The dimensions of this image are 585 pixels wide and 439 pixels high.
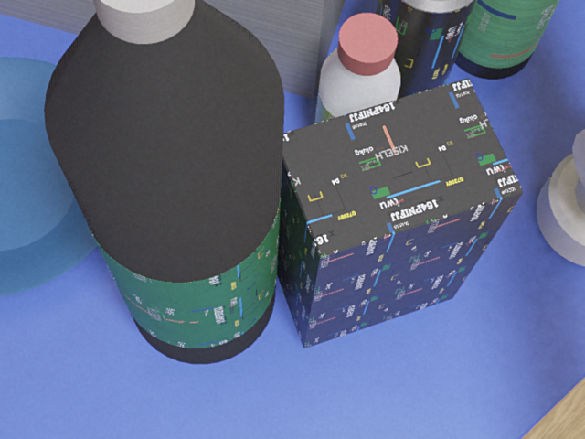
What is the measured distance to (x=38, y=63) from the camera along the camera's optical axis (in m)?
0.581

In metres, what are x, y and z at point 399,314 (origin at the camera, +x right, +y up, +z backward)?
(0.064, -0.056, -0.542)

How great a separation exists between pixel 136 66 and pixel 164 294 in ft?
0.499

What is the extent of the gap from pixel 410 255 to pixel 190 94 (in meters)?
0.178

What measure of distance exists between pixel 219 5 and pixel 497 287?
238 mm

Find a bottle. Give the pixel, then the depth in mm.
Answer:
[175, 167], 307 mm

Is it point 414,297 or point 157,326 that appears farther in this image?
point 414,297

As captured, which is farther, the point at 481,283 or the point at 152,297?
the point at 481,283

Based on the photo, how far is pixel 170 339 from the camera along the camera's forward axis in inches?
19.19

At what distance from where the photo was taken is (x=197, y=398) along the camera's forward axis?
0.527 meters

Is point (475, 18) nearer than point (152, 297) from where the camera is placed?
No

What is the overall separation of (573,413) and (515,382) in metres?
0.677

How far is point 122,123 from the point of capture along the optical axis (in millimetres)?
296

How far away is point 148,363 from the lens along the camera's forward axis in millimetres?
534

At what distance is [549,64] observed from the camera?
619 mm

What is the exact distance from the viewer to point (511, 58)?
0.589 meters

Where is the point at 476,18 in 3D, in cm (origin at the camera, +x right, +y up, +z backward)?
(11.4, 12.4, -56.3)

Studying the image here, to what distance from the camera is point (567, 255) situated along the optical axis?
558 millimetres
